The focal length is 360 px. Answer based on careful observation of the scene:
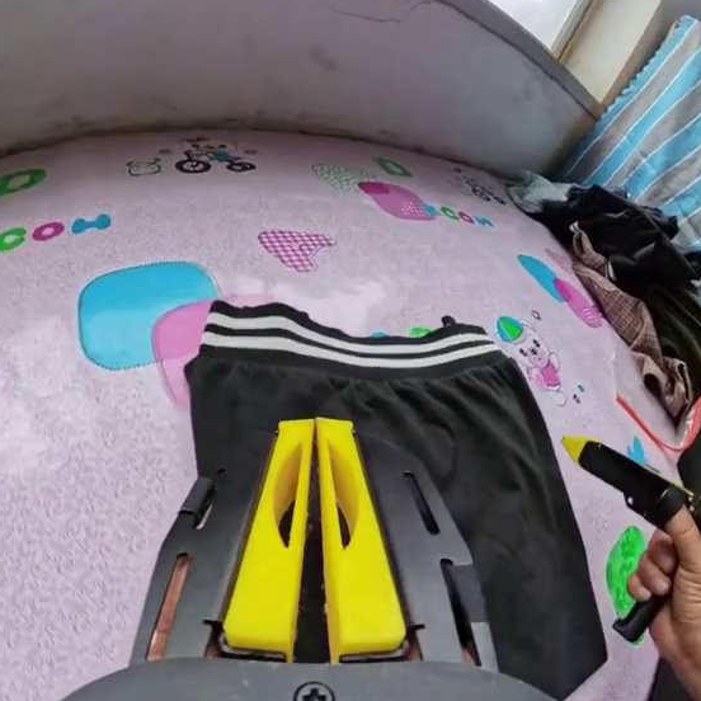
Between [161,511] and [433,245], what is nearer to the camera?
[161,511]

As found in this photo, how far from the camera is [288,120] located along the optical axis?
2.570 ft

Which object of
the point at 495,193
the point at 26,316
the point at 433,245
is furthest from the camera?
the point at 495,193

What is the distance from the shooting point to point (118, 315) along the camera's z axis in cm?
31.0

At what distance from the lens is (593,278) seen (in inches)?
31.49

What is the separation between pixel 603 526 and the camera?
0.359 m

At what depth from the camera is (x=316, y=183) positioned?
2.066ft

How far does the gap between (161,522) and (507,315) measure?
1.815 feet

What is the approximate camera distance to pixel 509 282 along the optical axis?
645 millimetres

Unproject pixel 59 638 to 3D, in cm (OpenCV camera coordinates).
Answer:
(-19.1, 18.0, 12.7)

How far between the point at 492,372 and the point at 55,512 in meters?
0.423

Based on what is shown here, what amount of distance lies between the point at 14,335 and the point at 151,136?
56.4 centimetres

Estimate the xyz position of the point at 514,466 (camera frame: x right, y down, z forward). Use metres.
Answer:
(0.160, 0.103, 0.310)

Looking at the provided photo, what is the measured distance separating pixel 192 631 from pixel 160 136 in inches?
33.17

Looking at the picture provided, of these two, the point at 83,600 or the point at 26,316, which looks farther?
the point at 26,316

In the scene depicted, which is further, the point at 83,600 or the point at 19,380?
the point at 19,380

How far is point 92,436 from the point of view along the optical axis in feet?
0.752

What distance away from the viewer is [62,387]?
0.244 m

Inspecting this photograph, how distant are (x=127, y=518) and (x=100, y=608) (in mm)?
69

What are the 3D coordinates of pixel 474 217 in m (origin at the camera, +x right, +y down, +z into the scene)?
(0.289, -0.315, 0.800)

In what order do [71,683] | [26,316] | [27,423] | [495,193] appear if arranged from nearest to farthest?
[71,683] < [27,423] < [26,316] < [495,193]

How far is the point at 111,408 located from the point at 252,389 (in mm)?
122

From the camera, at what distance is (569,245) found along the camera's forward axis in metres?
0.960
